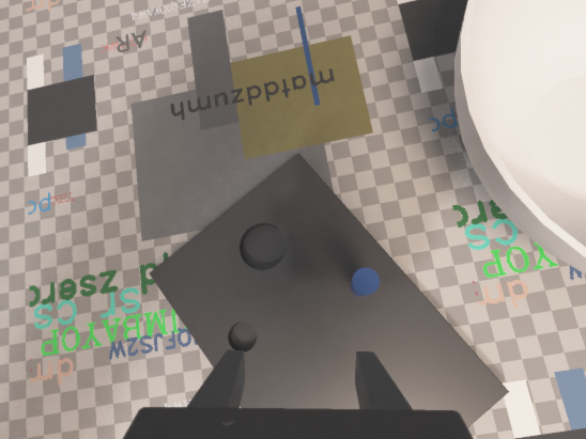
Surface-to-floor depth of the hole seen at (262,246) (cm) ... 0.7
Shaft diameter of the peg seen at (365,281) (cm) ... 1.1
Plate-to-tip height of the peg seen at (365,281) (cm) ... 5.4
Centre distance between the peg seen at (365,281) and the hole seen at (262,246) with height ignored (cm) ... 5.9
